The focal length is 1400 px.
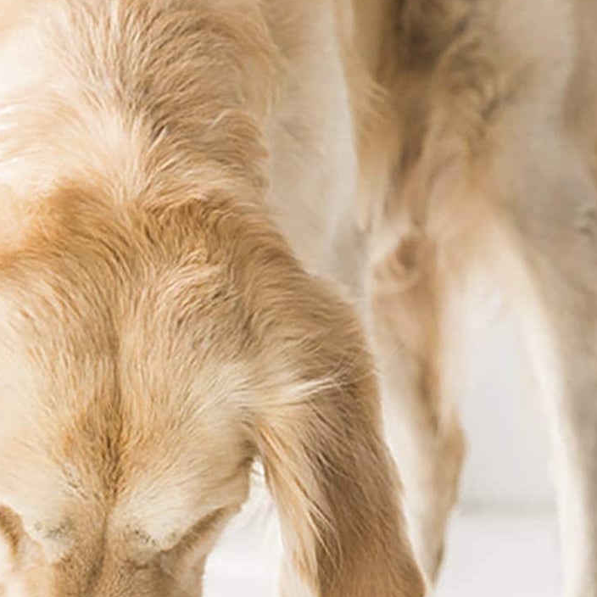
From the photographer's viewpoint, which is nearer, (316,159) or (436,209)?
(316,159)

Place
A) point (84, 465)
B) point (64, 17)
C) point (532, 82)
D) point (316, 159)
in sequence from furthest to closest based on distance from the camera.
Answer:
point (532, 82) → point (316, 159) → point (64, 17) → point (84, 465)

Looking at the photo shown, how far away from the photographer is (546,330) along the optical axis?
7.45 ft

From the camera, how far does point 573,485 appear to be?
7.20 ft

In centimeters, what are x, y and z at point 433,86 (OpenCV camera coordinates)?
(21, -33, 226)

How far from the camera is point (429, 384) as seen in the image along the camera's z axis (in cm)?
249

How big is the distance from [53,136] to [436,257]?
47.1 inches

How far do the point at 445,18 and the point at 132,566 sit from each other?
128 cm

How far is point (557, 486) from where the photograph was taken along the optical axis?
7.36ft

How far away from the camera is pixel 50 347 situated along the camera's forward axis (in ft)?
3.87

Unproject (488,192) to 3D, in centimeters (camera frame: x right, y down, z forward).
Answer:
(30, -17, 226)

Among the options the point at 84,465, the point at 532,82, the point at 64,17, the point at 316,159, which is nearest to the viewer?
the point at 84,465

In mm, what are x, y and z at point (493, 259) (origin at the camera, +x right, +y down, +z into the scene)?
(320, -63, 2348)

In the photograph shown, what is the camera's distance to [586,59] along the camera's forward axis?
2.30 metres

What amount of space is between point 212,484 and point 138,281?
193 millimetres

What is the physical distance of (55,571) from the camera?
122 cm

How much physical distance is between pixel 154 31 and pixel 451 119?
901mm

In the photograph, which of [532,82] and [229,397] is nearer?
[229,397]

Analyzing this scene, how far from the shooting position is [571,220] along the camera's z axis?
2248 mm

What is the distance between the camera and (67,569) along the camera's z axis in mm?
1213

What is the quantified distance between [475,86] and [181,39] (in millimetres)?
875

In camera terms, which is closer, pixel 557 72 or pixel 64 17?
pixel 64 17

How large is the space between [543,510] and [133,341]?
9.09 feet
